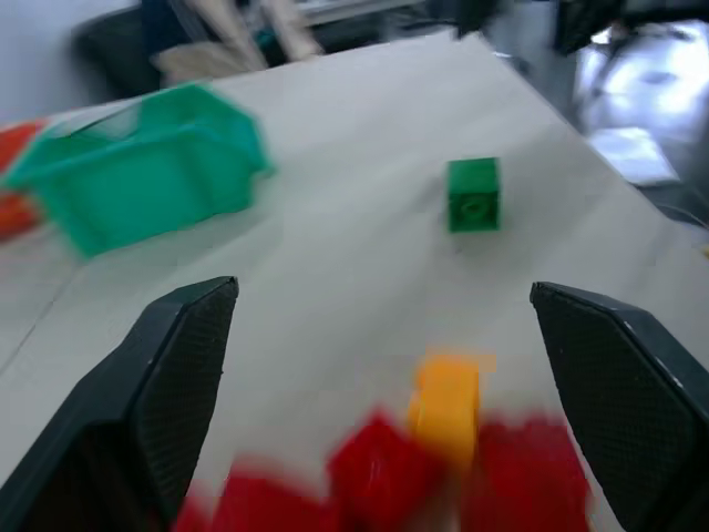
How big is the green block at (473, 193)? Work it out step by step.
Physical size ≈ 4.8 cm
Opposite edges: (472, 160), (475, 231)
Size in pixels = √((475 − 472)² + (231 − 160)²) = 71 px
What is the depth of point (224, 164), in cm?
32.9
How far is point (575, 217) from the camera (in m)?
0.269
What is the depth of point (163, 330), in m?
0.069
